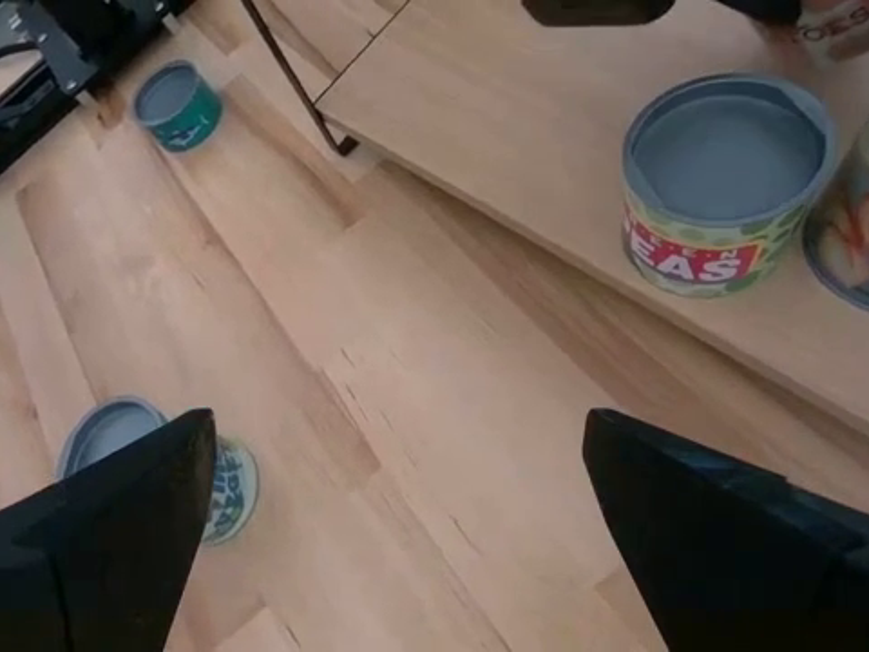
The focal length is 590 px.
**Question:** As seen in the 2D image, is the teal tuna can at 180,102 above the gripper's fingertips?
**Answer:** yes

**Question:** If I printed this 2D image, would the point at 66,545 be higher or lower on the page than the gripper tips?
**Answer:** lower

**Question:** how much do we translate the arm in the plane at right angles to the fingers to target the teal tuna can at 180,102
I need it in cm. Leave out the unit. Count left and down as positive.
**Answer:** (14.7, -6.2)

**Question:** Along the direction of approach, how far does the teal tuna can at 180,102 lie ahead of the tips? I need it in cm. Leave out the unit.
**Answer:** 39.1

